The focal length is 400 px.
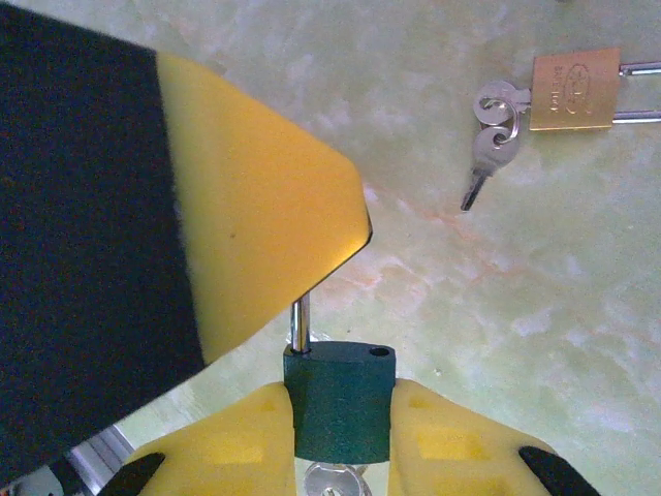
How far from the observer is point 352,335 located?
0.563 feet

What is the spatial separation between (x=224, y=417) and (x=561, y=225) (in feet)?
0.410

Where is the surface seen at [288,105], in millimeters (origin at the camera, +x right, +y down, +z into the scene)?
(-20, -65, 184)

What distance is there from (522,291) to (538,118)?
0.197ft

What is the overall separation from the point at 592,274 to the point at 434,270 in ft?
0.175

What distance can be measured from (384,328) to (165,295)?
0.432 feet

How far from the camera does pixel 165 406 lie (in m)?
0.217

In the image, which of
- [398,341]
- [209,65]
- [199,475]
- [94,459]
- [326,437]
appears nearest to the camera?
[199,475]

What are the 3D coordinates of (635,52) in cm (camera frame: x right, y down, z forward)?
(9.9, -6.4, 13.0)

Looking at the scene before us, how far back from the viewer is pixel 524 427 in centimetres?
14.4

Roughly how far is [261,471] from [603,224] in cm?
13.2

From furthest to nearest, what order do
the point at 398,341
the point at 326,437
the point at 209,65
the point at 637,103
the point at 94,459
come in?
the point at 94,459, the point at 209,65, the point at 398,341, the point at 637,103, the point at 326,437

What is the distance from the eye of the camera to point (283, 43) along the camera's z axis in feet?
0.606

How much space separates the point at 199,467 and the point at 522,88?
15.2 cm

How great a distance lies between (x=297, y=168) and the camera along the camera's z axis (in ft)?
0.177

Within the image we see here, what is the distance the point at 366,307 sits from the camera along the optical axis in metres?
0.169

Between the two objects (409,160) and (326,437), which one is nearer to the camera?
(326,437)

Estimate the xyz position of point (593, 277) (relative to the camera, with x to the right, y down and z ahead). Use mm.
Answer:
(88, 10, 135)

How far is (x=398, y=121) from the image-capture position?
0.163 meters

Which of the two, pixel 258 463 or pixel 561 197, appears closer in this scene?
pixel 258 463

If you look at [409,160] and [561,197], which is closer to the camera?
[561,197]

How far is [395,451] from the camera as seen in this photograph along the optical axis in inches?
2.68

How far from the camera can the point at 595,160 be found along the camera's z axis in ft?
0.442
